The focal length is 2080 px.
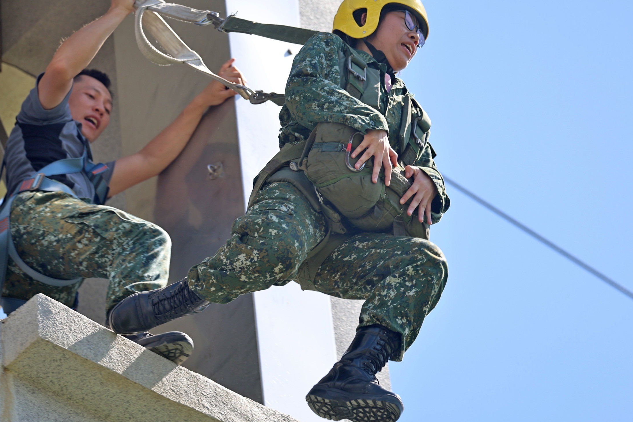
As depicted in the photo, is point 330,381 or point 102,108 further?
point 102,108

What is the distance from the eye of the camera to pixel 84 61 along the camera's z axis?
33.2ft

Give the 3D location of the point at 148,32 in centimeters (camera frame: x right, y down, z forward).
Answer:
(-87, -93, 1077)

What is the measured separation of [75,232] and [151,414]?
1.28 metres

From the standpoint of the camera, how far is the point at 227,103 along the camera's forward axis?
11.3 m

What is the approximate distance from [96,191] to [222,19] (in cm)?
122

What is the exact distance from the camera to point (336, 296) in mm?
9272

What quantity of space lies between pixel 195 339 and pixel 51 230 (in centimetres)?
151

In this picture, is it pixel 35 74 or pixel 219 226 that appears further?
pixel 35 74

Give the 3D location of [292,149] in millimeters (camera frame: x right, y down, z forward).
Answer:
(-101, -251, 8555)

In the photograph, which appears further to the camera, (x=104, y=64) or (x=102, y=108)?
(x=104, y=64)

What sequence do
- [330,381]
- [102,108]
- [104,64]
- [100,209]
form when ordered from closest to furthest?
[330,381] → [100,209] → [102,108] → [104,64]

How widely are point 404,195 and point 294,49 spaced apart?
359 cm

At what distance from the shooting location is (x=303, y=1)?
42.3 feet

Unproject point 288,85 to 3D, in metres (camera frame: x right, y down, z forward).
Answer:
(-0.11, -0.51, 8.51)

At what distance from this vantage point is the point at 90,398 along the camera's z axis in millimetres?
7928

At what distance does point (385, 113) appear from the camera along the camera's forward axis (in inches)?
346

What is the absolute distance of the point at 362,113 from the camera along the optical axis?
8120mm

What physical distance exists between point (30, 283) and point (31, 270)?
208mm

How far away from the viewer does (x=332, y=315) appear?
11.2m

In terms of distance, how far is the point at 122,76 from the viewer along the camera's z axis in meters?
13.1

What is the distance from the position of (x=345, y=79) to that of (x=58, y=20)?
689 cm

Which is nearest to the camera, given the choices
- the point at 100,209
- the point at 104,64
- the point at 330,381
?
the point at 330,381
